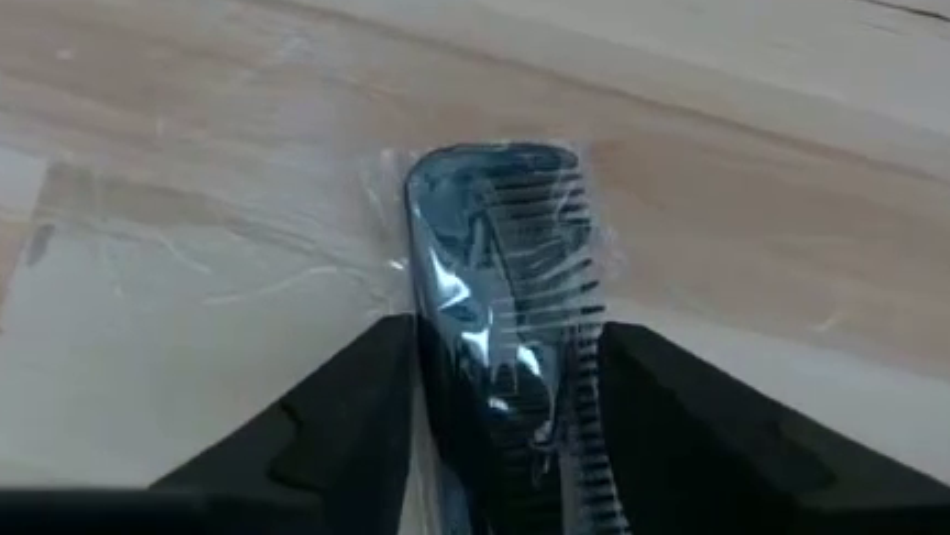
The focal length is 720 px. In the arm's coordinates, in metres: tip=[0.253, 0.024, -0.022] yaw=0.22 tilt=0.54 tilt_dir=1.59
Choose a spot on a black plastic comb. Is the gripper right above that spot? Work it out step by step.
Black plastic comb: at (502, 318)
Where the gripper would land: (506, 343)
Error right in the picture: about -0.003 m
Error up in the picture: about 0.003 m
Picture right, in the arm's axes = (cos(yaw), sin(yaw)) = (cos(0.22), sin(0.22)) = (0.976, 0.218)
Picture up, in the arm's axes = (-sin(yaw), cos(yaw)) = (-0.218, 0.976)
Move = error right * picture right + error up * picture up = -0.003 * (0.976, 0.218) + 0.003 * (-0.218, 0.976) = (-0.004, 0.002) m
Target = tip + move = (0.253, 0.024) + (-0.004, 0.002) = (0.249, 0.026) m
Distance to move = sqrt((-0.004)^2 + 0.002^2) = 0.004 m
Lined up (within 0.02 m)? 0.004 < 0.02, so yes
